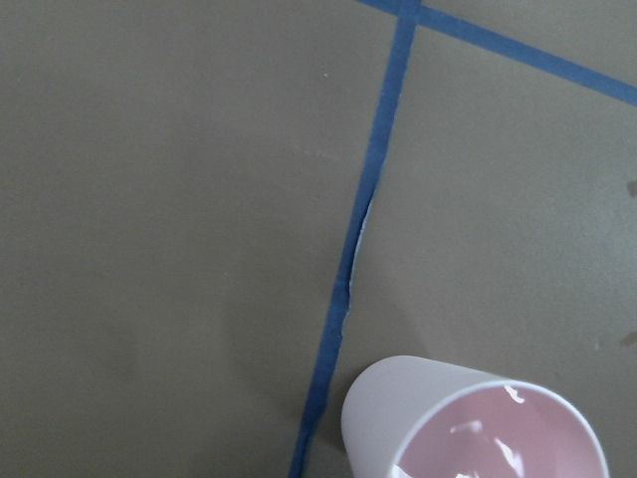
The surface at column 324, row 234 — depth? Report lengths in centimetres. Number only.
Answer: 21.7
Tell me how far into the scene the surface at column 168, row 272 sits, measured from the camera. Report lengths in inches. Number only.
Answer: 8.0
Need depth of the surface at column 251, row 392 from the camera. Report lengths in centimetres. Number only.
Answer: 21.0
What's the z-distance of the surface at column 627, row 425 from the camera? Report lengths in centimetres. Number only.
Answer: 24.8
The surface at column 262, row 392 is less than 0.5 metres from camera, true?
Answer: yes
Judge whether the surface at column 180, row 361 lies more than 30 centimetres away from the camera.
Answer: no
